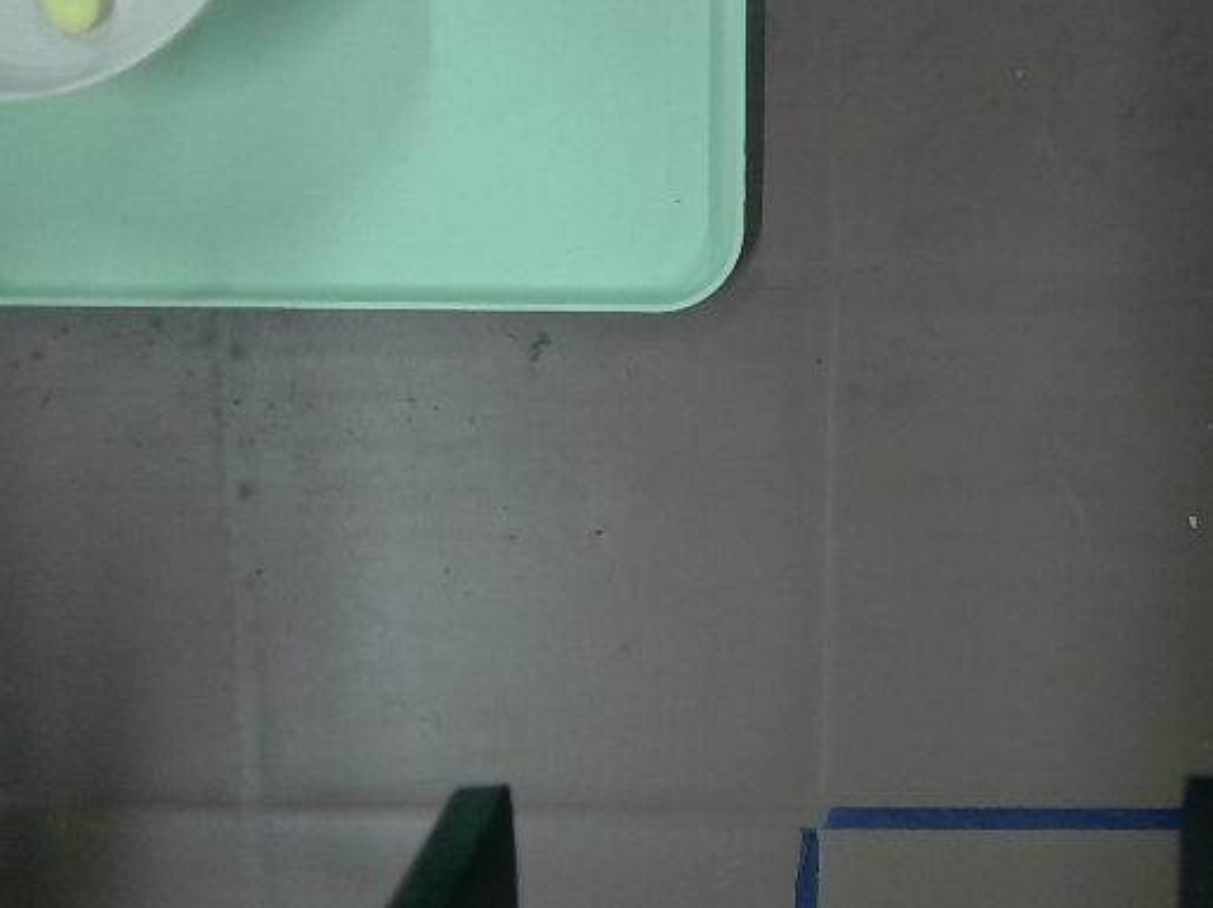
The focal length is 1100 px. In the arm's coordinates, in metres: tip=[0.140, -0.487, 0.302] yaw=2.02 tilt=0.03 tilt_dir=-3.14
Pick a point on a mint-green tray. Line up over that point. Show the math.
Mint-green tray: pixel (459, 83)
Where the gripper would land: (785, 501)
Gap right in the picture ≈ -0.125 m
Gap up in the picture ≈ 0.173 m
Picture right, in the arm's axes = (cos(yaw), sin(yaw)) = (cos(2.02), sin(2.02)) = (-0.434, 0.901)
Picture up, in the arm's axes = (-sin(yaw), cos(yaw)) = (-0.901, -0.434)
Move = gap right * picture right + gap up * picture up = -0.125 * (-0.434, 0.901) + 0.173 * (-0.901, -0.434) = (-0.102, -0.188) m
Goal = tip + move = (0.140, -0.487) + (-0.102, -0.188) = (0.038, -0.675) m
Distance to move = sqrt((-0.102)^2 + (-0.188)^2) = 0.214 m
Lined up already (within 0.02 m)? 0.214 >= 0.02, so no
